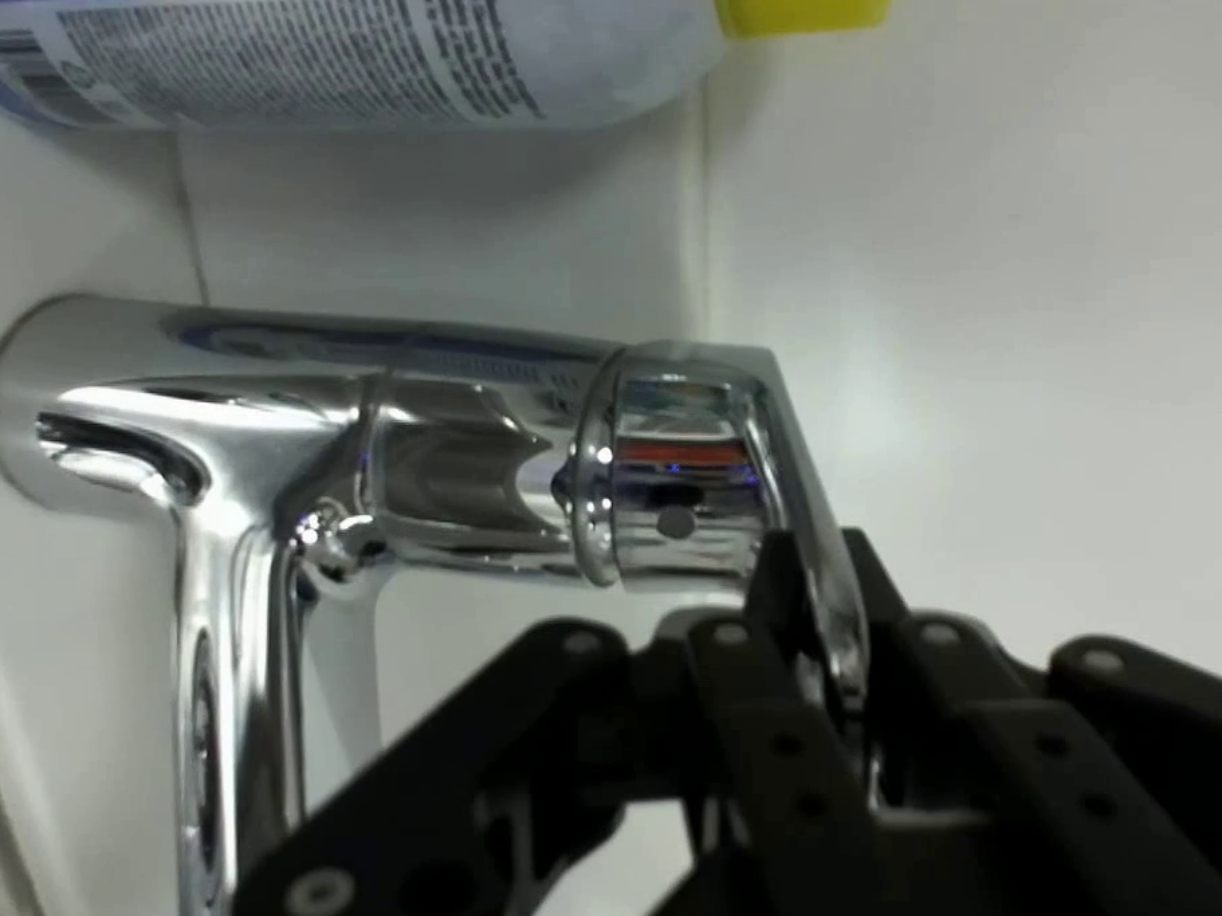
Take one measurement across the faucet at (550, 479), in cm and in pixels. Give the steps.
Actual span ≈ 13.9 cm
Endpoints: (176, 619), (785, 392)
Span in the image = √((785 − 176)² + (619 − 392)²) = 650 px
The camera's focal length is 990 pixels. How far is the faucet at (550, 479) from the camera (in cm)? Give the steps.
Distance from the camera = focal length × actual span ÷ span in the image = 990 × 13.9 ÷ 650 = 21.2 cm
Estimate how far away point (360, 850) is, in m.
0.09
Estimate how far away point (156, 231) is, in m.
0.28
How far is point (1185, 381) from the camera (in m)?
0.23
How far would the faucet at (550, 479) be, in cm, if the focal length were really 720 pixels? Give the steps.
Distance from the camera = focal length × actual span ÷ span in the image = 720 × 13.9 ÷ 650 = 15.4 cm
